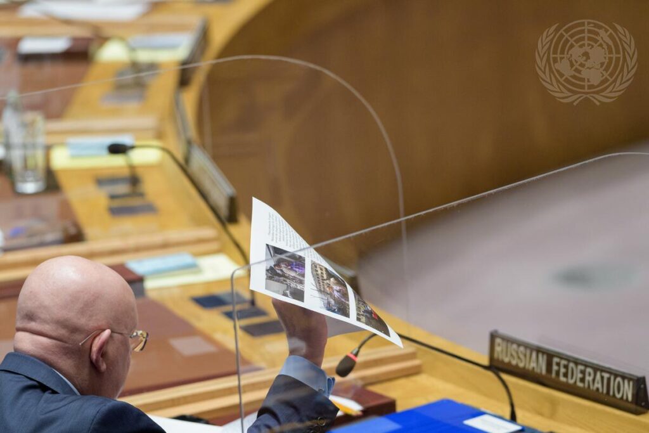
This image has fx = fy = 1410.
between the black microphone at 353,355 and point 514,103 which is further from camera Point 514,103 sits farther back.
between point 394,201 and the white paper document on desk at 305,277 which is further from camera Point 394,201 sits farther back.
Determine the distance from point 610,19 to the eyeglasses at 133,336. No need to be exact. It comes to 101 cm.
